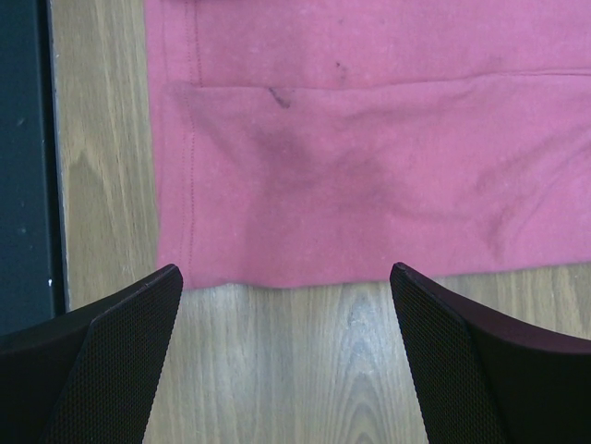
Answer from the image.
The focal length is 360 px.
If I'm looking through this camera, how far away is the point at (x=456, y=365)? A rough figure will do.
I'd estimate 9 cm.

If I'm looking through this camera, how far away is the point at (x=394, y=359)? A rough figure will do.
I'd estimate 22 cm.

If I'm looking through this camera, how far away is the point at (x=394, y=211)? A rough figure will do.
I'd estimate 21 cm.

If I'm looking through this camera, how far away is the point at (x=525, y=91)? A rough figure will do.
I'd estimate 20 cm.

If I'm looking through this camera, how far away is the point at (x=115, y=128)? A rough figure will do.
I'd estimate 22 cm.

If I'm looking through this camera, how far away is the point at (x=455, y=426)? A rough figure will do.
I'd estimate 9 cm.

